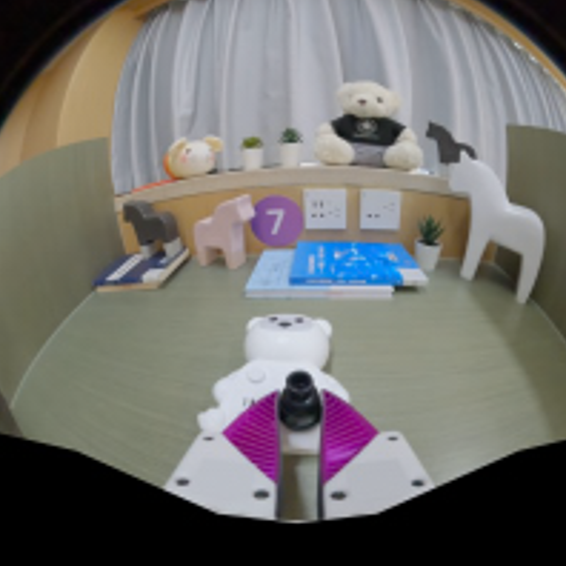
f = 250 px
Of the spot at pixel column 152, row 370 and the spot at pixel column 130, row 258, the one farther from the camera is the spot at pixel column 130, row 258.
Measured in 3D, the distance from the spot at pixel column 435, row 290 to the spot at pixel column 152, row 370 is 18.6 inches.
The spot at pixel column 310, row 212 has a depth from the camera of 20.0 inches.
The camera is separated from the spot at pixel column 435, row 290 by 15.5 inches.
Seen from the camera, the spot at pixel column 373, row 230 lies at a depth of 20.0 inches.
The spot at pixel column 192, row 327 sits 14.1 inches from the camera.
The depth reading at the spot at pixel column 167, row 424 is 8.2 inches.
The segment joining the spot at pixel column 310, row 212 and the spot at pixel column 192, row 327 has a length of 12.7 inches.
